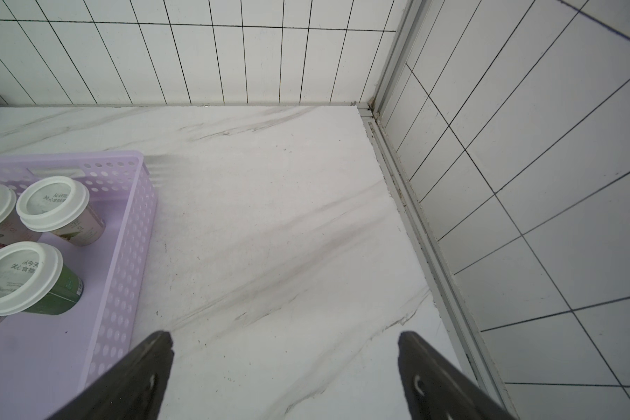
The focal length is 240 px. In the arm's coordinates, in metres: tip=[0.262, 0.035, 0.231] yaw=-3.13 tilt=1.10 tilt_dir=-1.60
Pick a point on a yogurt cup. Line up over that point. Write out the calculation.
Yogurt cup: pixel (54, 209)
Where the gripper would land: (272, 376)
Offset right in the image ≈ -0.261 m
Offset up in the image ≈ 0.145 m
Image right, in the arm's axes = (cos(yaw), sin(yaw)) = (cos(-3.13), sin(-3.13)) = (-1.000, -0.012)
Image up, in the arm's axes = (-sin(yaw), cos(yaw)) = (0.012, -1.000)
Move = offset right · image right + offset up · image up = -0.261 · (-1.000, -0.012) + 0.145 · (0.012, -1.000) = (0.263, -0.142) m
New position = tip + move = (0.262, 0.035) + (0.263, -0.142) = (0.525, -0.107) m
Distance to move = √(0.263² + (-0.142)²) = 0.299 m
Lined up to begin with (within 0.02 m)? 0.299 ≥ 0.02, so no
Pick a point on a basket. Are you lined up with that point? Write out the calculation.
Basket: pixel (29, 363)
Where the gripper would land: (272, 376)
Offset right in the image ≈ -0.272 m
Offset up in the image ≈ 0.008 m
Image right, in the arm's axes = (cos(yaw), sin(yaw)) = (cos(-3.13), sin(-3.13)) = (-1.000, -0.012)
Image up, in the arm's axes = (-sin(yaw), cos(yaw)) = (0.012, -1.000)
Move = offset right · image right + offset up · image up = -0.272 · (-1.000, -0.012) + 0.008 · (0.012, -1.000) = (0.272, -0.005) m
New position = tip + move = (0.262, 0.035) + (0.272, -0.005) = (0.534, 0.030) m
Distance to move = √(0.272² + (-0.005)²) = 0.272 m
Lined up (within 0.02 m)? 0.272 ≥ 0.02, so no
